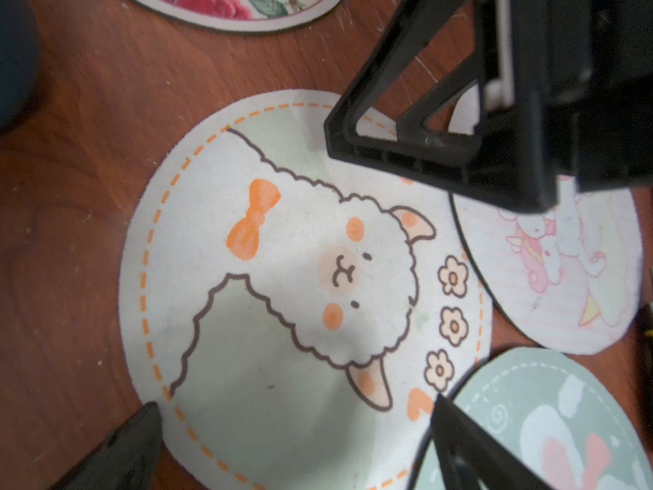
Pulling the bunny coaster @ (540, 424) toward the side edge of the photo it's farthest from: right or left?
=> Left.
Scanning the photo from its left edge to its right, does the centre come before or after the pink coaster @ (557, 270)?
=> Before.
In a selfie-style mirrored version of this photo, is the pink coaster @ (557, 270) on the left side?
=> Yes.
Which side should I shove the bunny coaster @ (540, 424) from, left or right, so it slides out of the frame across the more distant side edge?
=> Right.
